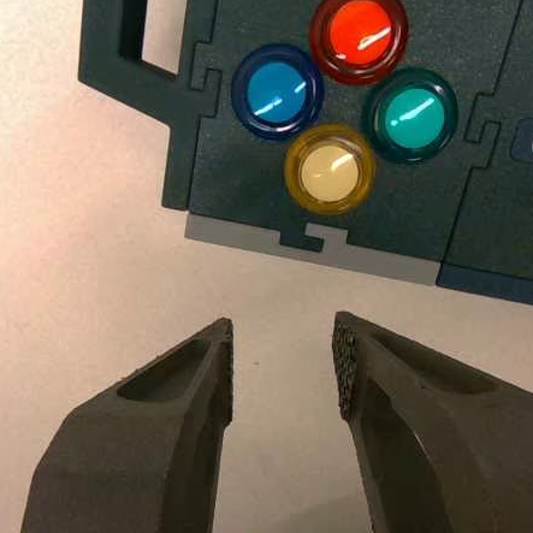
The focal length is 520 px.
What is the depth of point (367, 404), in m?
0.119
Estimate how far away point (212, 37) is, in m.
0.179
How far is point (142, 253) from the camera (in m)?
0.298
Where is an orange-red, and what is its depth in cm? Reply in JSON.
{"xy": [357, 30], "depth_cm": 16.7}
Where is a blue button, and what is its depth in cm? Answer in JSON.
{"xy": [278, 90], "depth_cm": 17.4}
